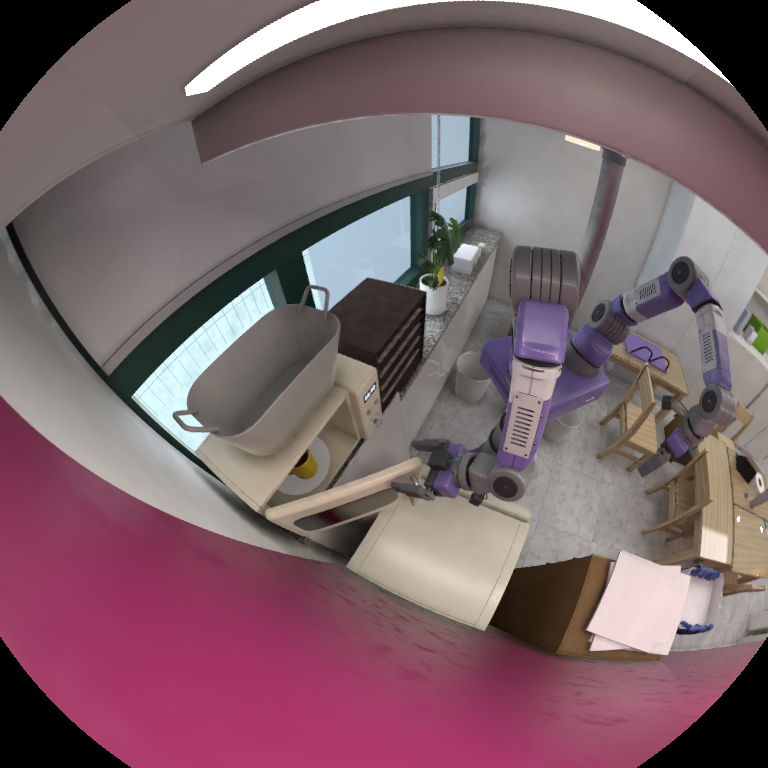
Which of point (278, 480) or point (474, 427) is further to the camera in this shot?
point (474, 427)

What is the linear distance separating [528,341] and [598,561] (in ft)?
2.399

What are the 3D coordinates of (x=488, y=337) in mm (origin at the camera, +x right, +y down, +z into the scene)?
(972, -433, 2429)

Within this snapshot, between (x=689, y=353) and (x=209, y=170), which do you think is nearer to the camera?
(x=209, y=170)

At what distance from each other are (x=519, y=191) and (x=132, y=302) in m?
2.696

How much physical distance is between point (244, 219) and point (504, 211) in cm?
243.4

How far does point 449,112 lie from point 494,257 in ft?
9.091

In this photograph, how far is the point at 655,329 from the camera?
1.480m

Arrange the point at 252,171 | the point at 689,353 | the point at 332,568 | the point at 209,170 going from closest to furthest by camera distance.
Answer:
the point at 209,170, the point at 252,171, the point at 332,568, the point at 689,353

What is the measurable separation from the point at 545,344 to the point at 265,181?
0.641 metres

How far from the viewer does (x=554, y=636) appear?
16.65 inches

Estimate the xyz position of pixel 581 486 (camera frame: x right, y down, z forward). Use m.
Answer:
(1.368, 0.710, 1.487)

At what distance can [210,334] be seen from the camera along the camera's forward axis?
26.474 feet

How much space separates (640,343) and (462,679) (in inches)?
96.54

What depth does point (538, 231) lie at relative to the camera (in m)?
1.995

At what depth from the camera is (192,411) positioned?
44.0cm

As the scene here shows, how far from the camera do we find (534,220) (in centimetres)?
194.1

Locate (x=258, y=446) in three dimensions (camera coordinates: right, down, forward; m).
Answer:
(-0.242, 0.120, 0.488)

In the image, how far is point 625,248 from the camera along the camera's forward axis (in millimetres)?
1574

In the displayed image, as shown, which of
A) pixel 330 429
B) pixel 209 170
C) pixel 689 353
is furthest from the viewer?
pixel 689 353

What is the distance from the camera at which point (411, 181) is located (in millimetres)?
1063

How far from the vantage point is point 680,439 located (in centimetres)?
30.9
